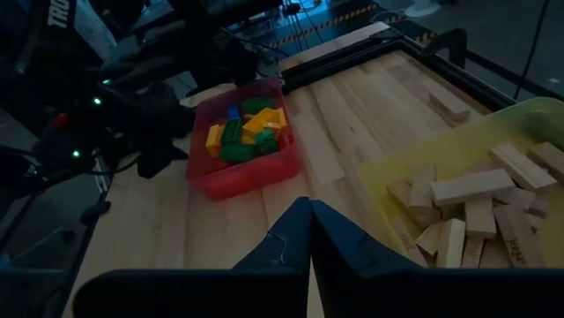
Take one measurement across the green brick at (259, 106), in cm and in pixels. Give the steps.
Real size ≈ 6.9 cm
Endpoints: (241, 106), (275, 106)
Size in the image = 275 - 241 = 34 px
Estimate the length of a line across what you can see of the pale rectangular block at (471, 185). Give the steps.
Real size ≈ 2.6 cm
Endpoints: (469, 174), (475, 197)
Size in the image = √((475 - 469)² + (197 - 174)²) = 24 px
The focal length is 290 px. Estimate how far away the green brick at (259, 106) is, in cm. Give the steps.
Distance = focal length × real size / size in the image = 290 × 6.9 / 34 = 58.9 cm
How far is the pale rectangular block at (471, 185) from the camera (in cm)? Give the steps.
Distance = focal length × real size / size in the image = 290 × 2.6 / 24 = 31.4 cm
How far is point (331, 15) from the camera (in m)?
3.362
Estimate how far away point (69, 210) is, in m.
2.150
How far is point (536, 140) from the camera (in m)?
0.370
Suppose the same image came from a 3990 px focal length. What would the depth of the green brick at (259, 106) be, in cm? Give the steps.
Distance = focal length × real size / size in the image = 3990 × 6.9 / 34 = 809.7 cm
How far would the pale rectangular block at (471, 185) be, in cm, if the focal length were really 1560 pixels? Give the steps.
Distance = focal length × real size / size in the image = 1560 × 2.6 / 24 = 169.0 cm
